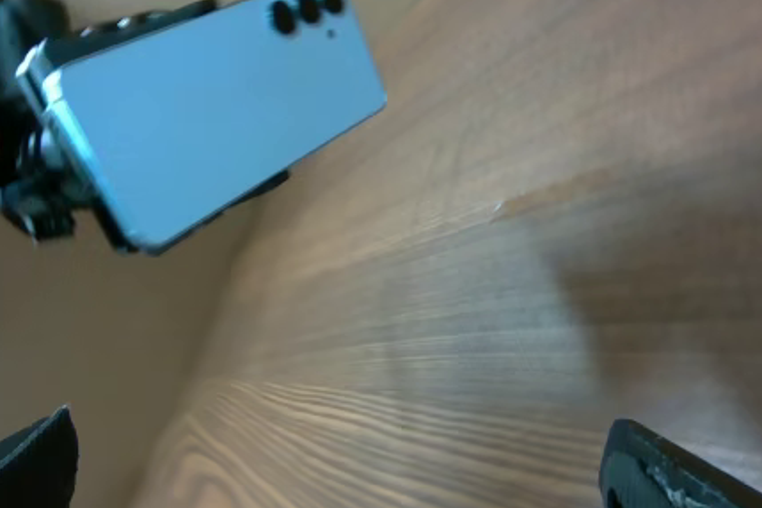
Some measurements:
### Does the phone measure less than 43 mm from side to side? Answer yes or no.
no

